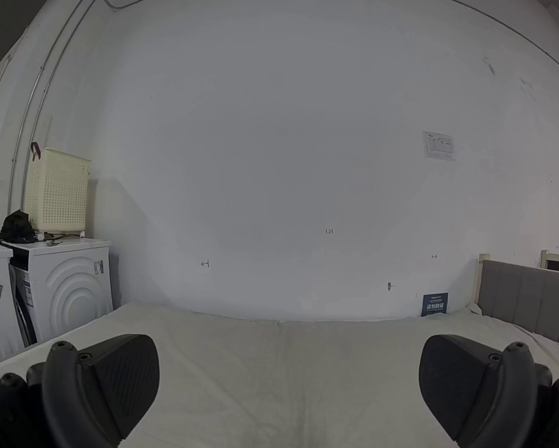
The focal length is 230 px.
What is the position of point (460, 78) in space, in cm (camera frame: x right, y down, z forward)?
(126.7, -102.5, 108.6)

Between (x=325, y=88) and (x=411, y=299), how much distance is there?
4.205ft

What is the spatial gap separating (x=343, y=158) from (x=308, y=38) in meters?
0.857

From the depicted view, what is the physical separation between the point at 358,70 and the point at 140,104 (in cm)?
142.7

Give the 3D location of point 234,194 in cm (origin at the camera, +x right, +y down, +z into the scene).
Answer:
(-23.6, -15.6, 119.6)

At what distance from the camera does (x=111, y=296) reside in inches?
44.85

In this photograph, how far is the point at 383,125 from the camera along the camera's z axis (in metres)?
1.138

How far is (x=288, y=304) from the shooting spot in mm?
1156

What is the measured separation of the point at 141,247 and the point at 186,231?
33.1cm

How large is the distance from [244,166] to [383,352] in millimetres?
1081

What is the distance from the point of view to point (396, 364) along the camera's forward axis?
2.114ft

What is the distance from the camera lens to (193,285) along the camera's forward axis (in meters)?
1.203

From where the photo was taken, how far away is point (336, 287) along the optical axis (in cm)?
114.1

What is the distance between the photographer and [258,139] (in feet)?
3.911

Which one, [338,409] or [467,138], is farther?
[467,138]

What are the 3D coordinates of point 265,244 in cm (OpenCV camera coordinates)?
(-7.0, 10.6, 117.6)

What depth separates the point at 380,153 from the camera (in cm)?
113.8

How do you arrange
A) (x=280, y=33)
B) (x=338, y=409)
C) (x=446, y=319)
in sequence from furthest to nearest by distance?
(x=280, y=33) > (x=446, y=319) > (x=338, y=409)

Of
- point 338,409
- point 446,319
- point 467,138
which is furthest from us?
point 467,138

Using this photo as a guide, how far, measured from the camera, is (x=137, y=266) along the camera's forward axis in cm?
123.9

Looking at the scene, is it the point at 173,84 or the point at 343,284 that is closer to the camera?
the point at 343,284

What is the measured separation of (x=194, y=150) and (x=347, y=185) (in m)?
0.862
